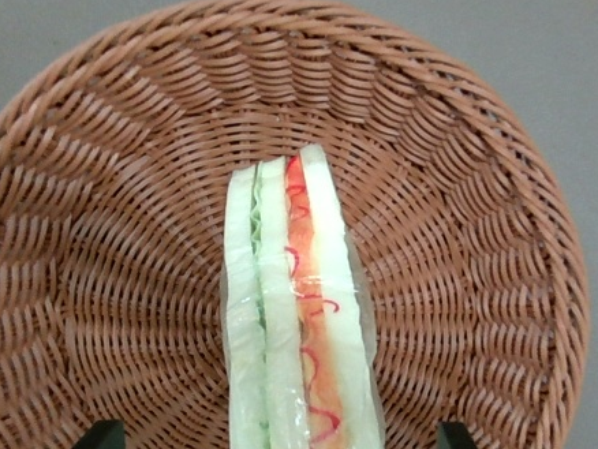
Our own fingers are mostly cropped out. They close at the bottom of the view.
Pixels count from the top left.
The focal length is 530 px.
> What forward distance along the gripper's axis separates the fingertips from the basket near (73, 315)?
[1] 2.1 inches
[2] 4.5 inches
2
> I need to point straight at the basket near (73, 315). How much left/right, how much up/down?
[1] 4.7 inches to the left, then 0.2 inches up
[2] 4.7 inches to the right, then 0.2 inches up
1
